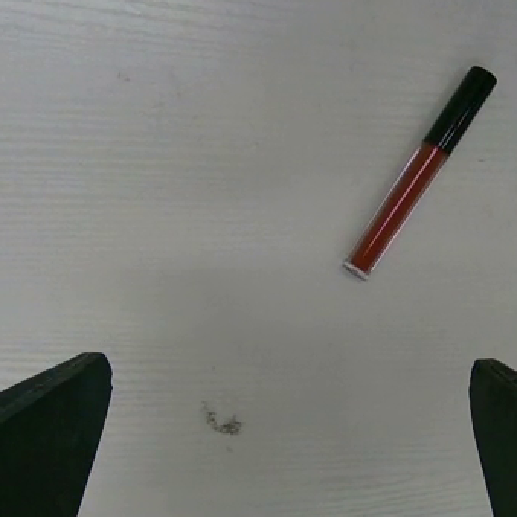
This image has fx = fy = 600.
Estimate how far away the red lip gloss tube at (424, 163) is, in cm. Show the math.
Real size ≈ 10.3 cm
Edge pixels: (353, 272), (487, 70)
Apparent size = √((487 - 353)² + (272 - 70)²) = 242 px
Depth = focal length · real size / apparent size = 600 · 10.3 / 242 = 25.5 cm
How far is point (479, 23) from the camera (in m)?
0.255
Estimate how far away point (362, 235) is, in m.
0.268
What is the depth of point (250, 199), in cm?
25.6
